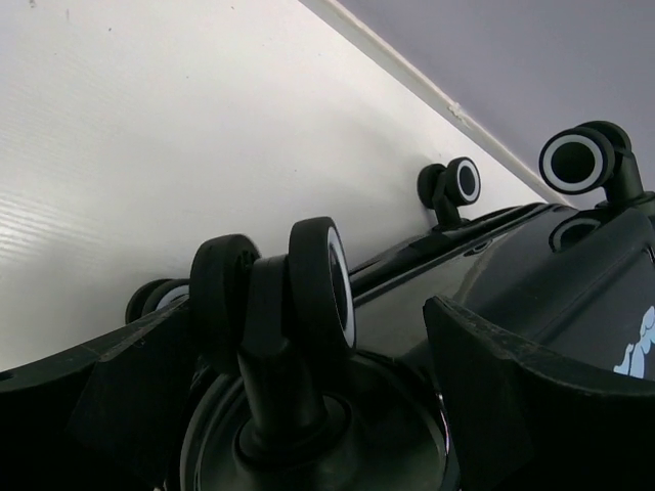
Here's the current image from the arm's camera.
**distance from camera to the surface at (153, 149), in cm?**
Close to 30.0 cm.

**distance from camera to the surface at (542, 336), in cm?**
Close to 18.3 cm.

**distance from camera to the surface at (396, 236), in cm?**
Close to 44.7 cm.

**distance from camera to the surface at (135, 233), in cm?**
Close to 29.1 cm.

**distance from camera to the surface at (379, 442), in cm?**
Close to 13.1 cm.

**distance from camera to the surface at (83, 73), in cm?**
Close to 27.4 cm.

